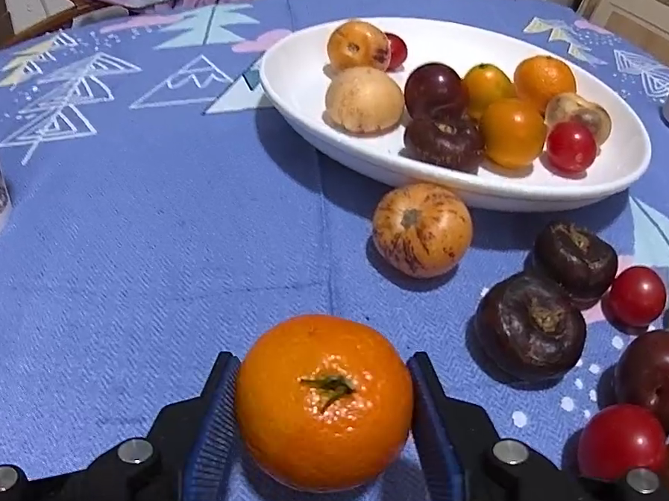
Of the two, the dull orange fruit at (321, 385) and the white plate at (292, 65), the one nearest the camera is the dull orange fruit.
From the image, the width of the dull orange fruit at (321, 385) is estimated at 42mm.
